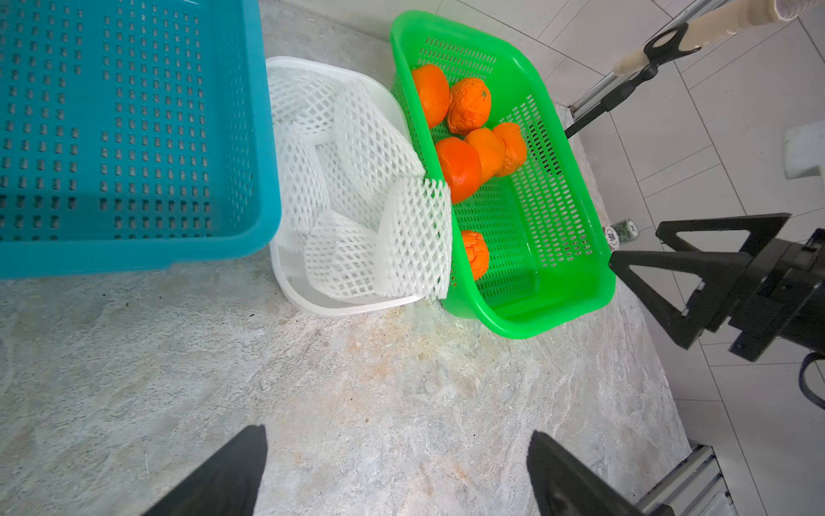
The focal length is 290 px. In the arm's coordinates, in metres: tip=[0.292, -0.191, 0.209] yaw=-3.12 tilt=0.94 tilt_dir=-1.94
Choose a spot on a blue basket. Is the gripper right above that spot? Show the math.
Blue basket: pixel (139, 174)
Spot straight below the gripper: (301, 407)
Error right in the picture ~ -0.157 m
Error up in the picture ~ 0.176 m
Picture right, in the arm's axes = (cos(yaw), sin(yaw)) = (cos(-3.12), sin(-3.12)) = (-1.000, -0.022)
Picture up, in the arm's axes = (-sin(yaw), cos(yaw)) = (0.022, -1.000)
Move = error right * picture right + error up * picture up = -0.157 * (-1.000, -0.022) + 0.176 * (0.022, -1.000) = (0.161, -0.173) m
Target = tip + move = (0.292, -0.191) + (0.161, -0.173) = (0.453, -0.364) m
Distance to move = sqrt(0.161**2 + (-0.173)**2) = 0.236 m
Lined up (within 0.02 m)? 0.236 >= 0.02, so no
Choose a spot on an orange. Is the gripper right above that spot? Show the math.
Orange: pixel (428, 76)
Spot straight below the gripper: (301, 407)
Error right in the picture ~ 0.100 m
Error up in the picture ~ 0.357 m
Picture right, in the arm's axes = (cos(yaw), sin(yaw)) = (cos(-3.12), sin(-3.12)) = (-1.000, -0.022)
Picture up, in the arm's axes = (-sin(yaw), cos(yaw)) = (0.022, -1.000)
Move = error right * picture right + error up * picture up = 0.100 * (-1.000, -0.022) + 0.357 * (0.022, -1.000) = (-0.092, -0.359) m
Target = tip + move = (0.292, -0.191) + (-0.092, -0.359) = (0.200, -0.550) m
Distance to move = sqrt((-0.092)**2 + (-0.359)**2) = 0.371 m
Lined up (within 0.02 m)? 0.371 >= 0.02, so no
